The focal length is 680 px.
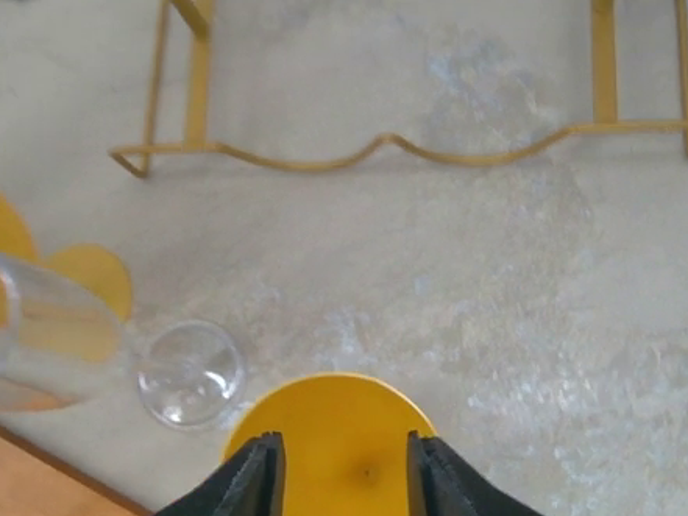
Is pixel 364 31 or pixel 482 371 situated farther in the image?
pixel 364 31

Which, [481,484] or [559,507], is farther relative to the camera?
[559,507]

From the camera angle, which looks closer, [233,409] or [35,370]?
[35,370]

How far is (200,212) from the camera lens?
0.440 m

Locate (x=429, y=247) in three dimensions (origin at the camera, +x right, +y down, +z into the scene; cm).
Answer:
(5.2, -0.6, 41.0)

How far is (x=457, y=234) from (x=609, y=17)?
0.471ft

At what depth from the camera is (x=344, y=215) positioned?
424 mm

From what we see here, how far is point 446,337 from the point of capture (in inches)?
15.51

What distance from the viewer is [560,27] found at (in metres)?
0.432

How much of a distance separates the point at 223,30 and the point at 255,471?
0.412 metres

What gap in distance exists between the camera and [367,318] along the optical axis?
1.328ft

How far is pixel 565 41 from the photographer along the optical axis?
42.9 cm

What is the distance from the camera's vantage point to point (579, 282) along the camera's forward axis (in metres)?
0.389

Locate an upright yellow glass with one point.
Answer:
[345, 513]

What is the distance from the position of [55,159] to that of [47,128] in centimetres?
2.5

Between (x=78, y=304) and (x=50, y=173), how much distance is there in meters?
0.239

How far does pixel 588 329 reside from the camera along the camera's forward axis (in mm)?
382

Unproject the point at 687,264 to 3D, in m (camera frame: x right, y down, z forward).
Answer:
(0.196, 0.004, 0.382)
